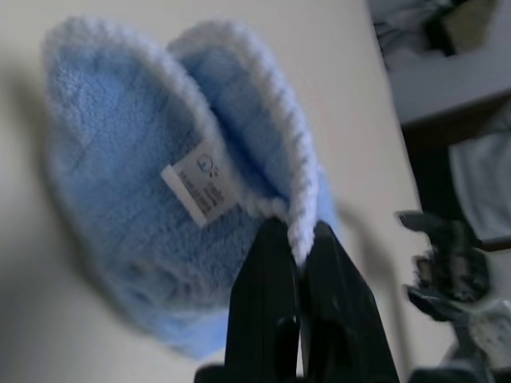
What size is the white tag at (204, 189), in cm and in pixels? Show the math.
Physical span: about 2.3 cm
Endpoints: (182, 158), (221, 214)
Apparent span = sqrt((221 - 182)^2 + (214 - 158)^2) = 68 px
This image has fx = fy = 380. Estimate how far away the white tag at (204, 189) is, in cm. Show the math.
Distance = focal length * physical span / apparent span = 380 * 2.3 / 68 = 12.9 cm
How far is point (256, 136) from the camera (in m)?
0.119
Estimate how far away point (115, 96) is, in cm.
12.7
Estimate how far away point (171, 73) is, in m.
0.120
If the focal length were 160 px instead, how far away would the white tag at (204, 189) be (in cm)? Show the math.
Distance = focal length * physical span / apparent span = 160 * 2.3 / 68 = 5.4 cm
